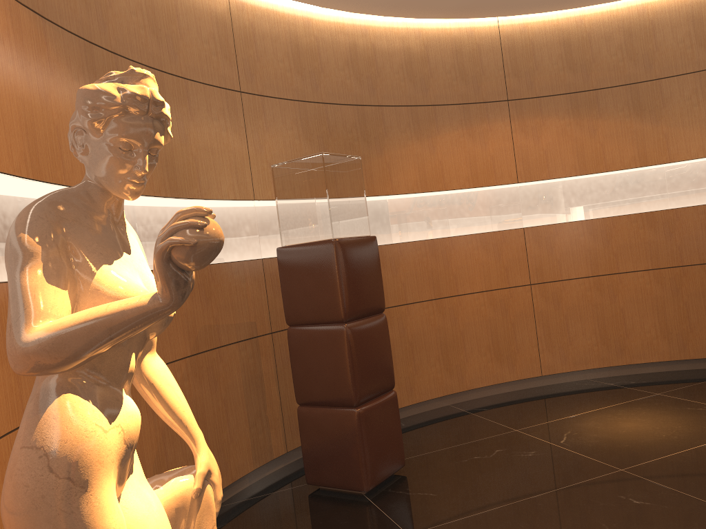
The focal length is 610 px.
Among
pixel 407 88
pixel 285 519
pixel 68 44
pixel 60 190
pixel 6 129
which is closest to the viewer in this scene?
pixel 60 190

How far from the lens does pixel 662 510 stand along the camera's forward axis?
2903 millimetres

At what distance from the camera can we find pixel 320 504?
11.5 feet

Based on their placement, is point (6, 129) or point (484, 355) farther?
point (484, 355)

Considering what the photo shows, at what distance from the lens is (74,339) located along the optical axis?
3.41 ft

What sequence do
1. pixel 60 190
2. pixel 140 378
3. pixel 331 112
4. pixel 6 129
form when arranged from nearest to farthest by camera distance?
pixel 60 190, pixel 140 378, pixel 6 129, pixel 331 112

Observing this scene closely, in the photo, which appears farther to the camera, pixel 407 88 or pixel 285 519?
pixel 407 88

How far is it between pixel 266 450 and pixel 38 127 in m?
2.45

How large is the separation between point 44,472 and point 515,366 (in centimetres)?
484

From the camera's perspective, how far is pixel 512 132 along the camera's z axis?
5475 millimetres

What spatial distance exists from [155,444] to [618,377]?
4.15 m

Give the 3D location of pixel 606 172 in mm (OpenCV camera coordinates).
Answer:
(2278, -828, 5497)

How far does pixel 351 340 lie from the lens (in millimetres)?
3494

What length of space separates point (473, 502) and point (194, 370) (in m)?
1.72

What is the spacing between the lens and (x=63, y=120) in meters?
2.74

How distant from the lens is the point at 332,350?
3.52m

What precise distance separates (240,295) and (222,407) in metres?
0.72

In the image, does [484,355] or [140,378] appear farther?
[484,355]

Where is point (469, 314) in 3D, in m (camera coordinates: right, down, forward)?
(1.02, 0.44, 5.35)

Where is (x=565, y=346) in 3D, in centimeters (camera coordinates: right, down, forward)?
(191, 74, 552)

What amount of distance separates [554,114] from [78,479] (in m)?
5.27

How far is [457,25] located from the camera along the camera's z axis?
17.7ft

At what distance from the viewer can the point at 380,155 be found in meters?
5.04
